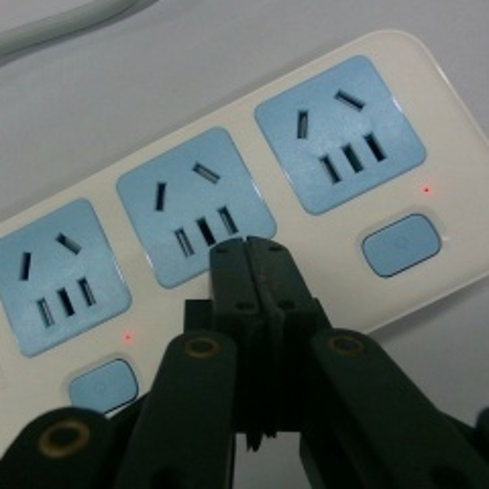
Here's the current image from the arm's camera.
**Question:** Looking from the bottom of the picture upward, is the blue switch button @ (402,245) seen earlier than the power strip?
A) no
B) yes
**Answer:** B

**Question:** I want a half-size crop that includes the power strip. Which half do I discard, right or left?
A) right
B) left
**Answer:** B

